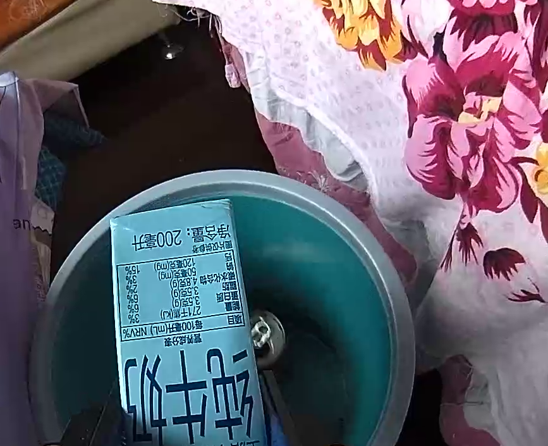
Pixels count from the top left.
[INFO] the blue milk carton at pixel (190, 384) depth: 9.1 cm.
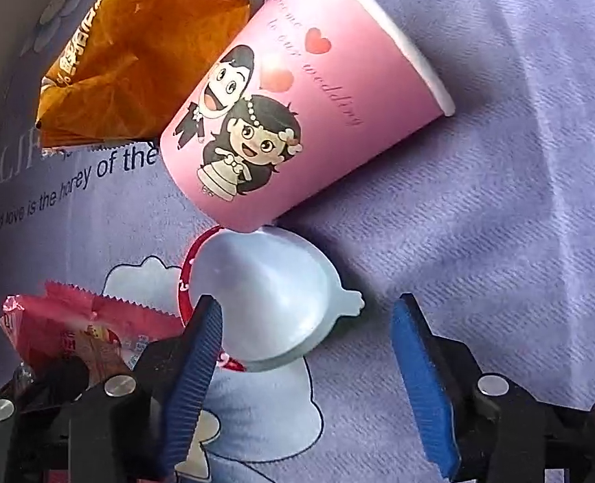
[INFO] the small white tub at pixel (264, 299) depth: 15.1 cm.
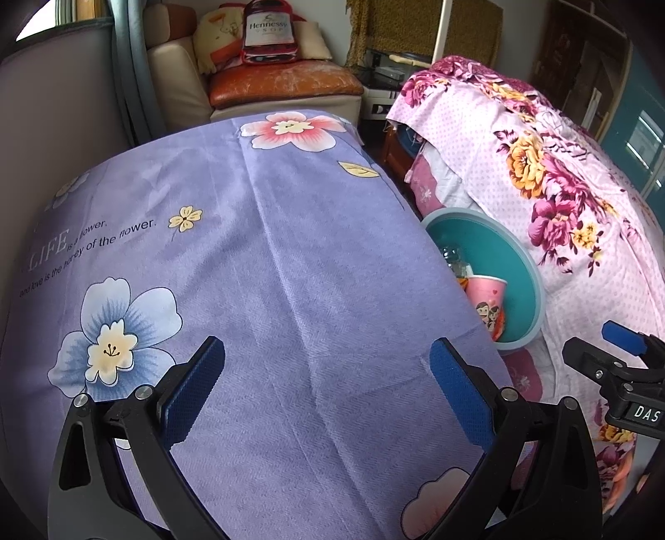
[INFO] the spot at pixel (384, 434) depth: 14.6 cm.
